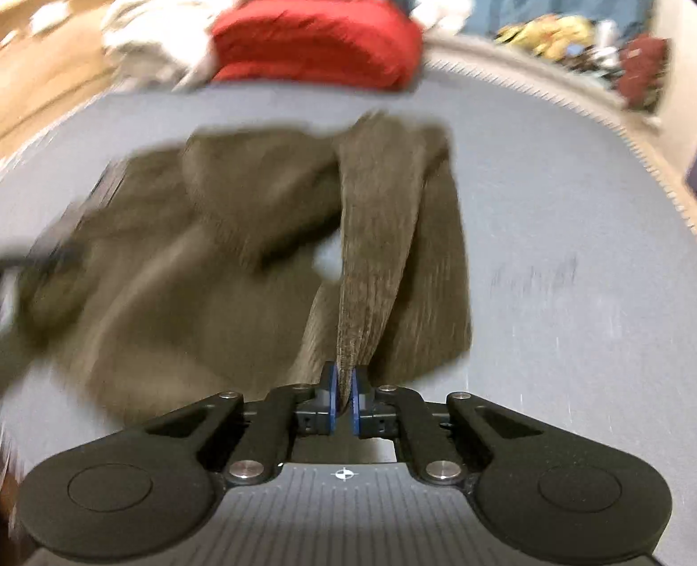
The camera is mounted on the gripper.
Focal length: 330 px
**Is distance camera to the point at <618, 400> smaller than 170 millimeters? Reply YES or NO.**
NO

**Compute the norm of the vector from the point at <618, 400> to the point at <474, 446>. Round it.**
Close to 29 centimeters.

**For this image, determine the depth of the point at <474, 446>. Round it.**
That's 7 centimeters.

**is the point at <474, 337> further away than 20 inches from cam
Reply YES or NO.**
NO

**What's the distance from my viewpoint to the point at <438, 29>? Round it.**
The depth is 98 centimeters.

